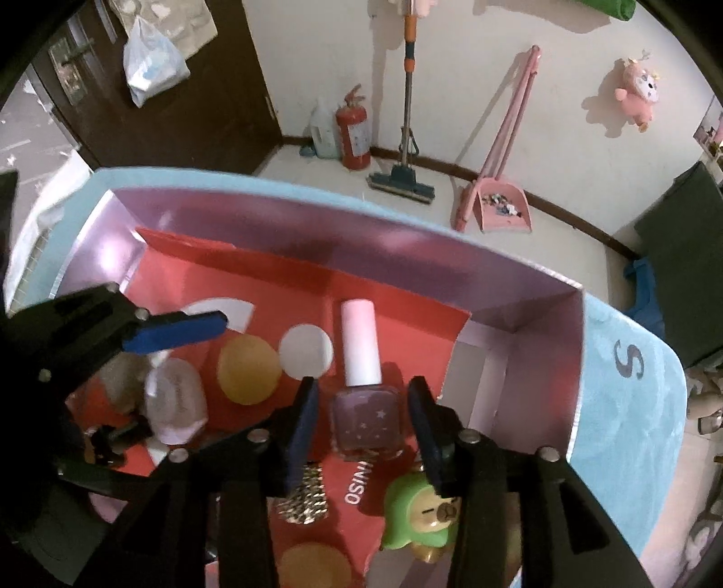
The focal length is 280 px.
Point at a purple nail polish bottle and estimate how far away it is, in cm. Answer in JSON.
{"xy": [367, 409], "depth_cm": 11.9}
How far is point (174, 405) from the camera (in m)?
0.122
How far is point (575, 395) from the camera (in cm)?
7.3
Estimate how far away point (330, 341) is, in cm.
15.1
